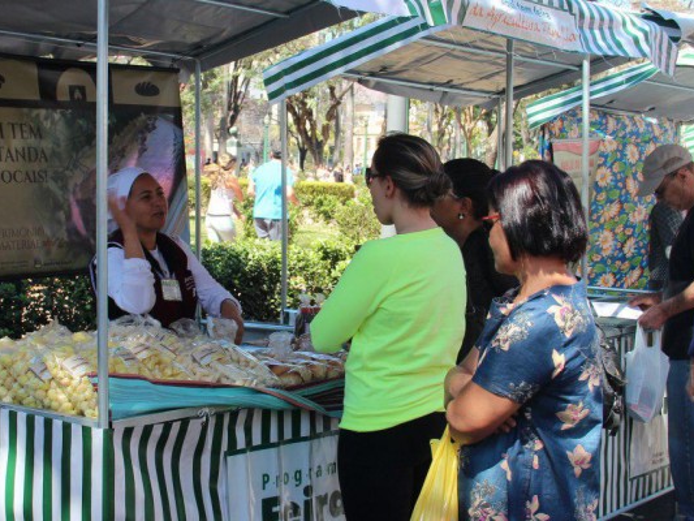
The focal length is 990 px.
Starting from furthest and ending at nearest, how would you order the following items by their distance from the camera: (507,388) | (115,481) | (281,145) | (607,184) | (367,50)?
(607,184) > (281,145) > (367,50) > (115,481) > (507,388)

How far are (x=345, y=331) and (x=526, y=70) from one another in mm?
4960

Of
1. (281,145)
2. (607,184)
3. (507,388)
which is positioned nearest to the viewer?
(507,388)

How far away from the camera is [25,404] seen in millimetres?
3618

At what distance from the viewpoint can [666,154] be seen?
5629 mm

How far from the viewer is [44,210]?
17.9ft

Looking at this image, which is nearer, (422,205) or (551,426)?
(551,426)

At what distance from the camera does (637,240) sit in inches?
387

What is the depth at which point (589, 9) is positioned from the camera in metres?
5.36

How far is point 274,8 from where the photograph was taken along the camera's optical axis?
206 inches

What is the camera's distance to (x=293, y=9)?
527cm

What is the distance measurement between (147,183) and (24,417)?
1750 mm

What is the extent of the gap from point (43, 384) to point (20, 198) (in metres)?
2.06

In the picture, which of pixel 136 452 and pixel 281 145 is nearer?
pixel 136 452

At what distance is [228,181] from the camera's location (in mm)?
14752

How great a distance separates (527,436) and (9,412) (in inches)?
73.4

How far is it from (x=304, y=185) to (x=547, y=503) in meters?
29.6

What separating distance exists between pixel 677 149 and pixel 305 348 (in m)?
2.47

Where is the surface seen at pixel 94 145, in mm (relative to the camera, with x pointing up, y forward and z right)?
(664, 5614, -1454)

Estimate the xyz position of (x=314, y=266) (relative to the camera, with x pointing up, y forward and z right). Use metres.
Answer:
(-0.06, 10.34, -0.34)

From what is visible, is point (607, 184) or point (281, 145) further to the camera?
point (607, 184)

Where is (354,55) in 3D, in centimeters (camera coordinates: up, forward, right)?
(99, 477, 4)

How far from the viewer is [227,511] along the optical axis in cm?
360
